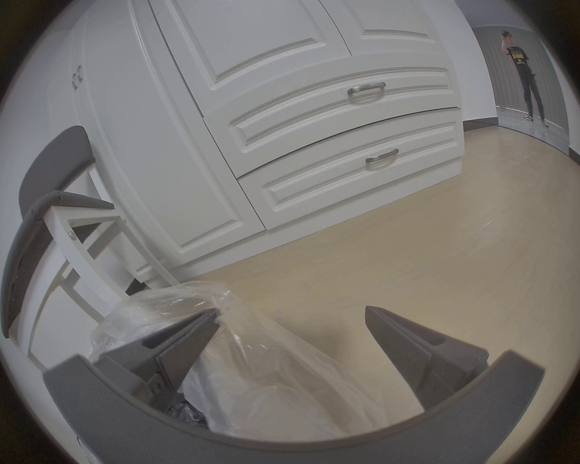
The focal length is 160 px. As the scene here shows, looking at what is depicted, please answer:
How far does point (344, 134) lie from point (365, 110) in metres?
0.09

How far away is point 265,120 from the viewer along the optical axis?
0.32 m

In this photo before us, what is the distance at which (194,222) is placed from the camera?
46.1 centimetres

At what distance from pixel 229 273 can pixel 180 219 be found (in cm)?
25.4

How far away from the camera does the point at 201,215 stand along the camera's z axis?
451mm

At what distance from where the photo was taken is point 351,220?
0.49 metres

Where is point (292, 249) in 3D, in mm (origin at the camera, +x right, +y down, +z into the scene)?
(8, 57, 503)

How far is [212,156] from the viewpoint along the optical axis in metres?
0.36

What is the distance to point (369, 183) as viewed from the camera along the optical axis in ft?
1.39

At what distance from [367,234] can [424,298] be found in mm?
227

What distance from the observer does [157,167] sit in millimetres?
352

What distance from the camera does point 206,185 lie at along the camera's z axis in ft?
1.31

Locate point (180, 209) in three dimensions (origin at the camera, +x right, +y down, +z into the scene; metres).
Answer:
(-0.346, -0.072, 0.431)

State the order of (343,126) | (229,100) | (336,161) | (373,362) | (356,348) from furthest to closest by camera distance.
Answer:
(336,161) → (343,126) → (229,100) → (356,348) → (373,362)

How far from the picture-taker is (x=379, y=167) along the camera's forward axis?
0.40 metres

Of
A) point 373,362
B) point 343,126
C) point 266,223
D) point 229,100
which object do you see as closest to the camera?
point 373,362

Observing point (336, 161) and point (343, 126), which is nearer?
point (343, 126)

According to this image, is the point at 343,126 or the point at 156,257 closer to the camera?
the point at 343,126

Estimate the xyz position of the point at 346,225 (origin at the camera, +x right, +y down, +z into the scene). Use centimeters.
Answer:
(18.2, -2.0, 47.9)

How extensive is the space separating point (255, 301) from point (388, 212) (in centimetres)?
47.2

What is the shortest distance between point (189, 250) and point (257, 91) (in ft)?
1.80

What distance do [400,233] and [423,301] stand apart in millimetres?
195

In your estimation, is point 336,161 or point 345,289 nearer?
point 345,289
